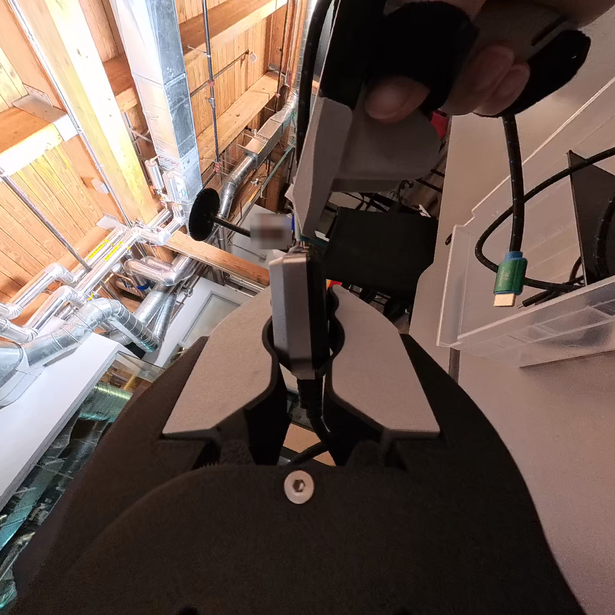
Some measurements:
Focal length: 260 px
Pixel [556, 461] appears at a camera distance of 0.24 metres.
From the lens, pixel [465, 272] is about 0.37 metres away.
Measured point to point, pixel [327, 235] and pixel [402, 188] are 2.41 metres apart.
